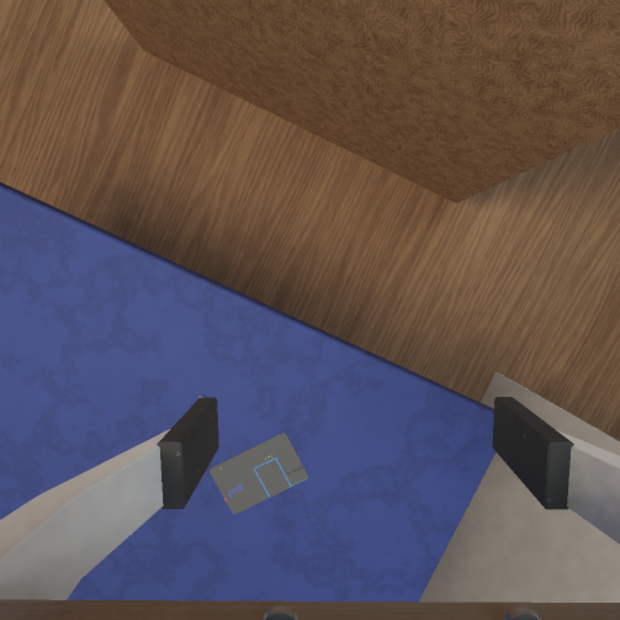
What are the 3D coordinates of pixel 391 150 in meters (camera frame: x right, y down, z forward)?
(0.177, -0.345, 0.870)

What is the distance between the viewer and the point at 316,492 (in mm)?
411

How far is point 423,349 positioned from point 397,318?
10.7 cm

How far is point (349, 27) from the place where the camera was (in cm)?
51.9

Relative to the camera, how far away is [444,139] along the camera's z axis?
701 mm

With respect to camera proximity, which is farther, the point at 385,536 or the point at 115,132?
the point at 115,132

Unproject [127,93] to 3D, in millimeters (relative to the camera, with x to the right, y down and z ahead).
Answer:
(-445, -530, 998)

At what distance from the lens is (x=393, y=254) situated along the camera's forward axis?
1027mm

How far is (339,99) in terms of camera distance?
2.425ft

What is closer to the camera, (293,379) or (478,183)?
(293,379)

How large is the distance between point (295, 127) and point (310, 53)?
376 millimetres

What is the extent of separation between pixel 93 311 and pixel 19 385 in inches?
4.10

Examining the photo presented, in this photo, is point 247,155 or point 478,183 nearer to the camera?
point 478,183

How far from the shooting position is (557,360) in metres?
1.048

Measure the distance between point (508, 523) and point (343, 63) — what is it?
0.872 m

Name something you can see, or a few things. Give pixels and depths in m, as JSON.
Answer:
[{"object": "card", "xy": [259, 473], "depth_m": 0.409}]

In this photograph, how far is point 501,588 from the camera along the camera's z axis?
28.52 inches

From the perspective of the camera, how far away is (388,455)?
0.406 metres
